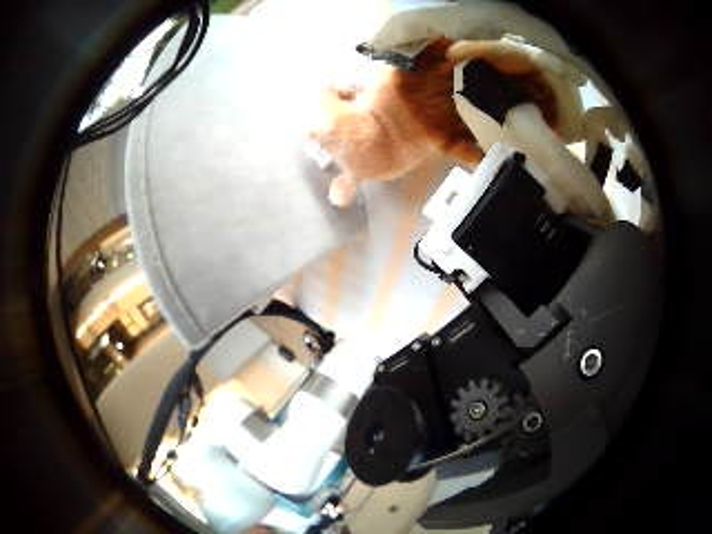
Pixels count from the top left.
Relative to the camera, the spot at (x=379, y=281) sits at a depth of 191 millimeters.
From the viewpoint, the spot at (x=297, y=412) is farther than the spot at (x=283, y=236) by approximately 124 millimeters.
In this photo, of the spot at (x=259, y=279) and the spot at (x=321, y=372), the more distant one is the spot at (x=321, y=372).
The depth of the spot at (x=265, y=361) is 2654 millimeters.
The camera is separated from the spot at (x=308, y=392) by 220 millimeters.
